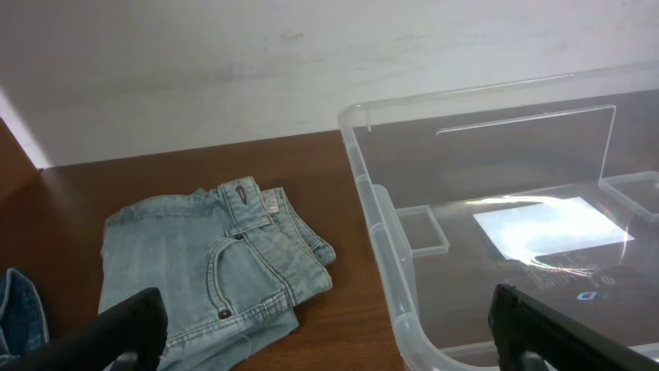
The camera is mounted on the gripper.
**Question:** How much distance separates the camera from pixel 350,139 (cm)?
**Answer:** 30.6

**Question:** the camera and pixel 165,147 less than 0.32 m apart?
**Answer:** No

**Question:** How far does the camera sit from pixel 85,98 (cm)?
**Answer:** 58.2

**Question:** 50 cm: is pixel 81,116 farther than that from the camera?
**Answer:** Yes

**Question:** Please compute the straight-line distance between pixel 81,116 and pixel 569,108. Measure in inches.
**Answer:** 29.4

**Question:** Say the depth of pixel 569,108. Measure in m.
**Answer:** 0.348

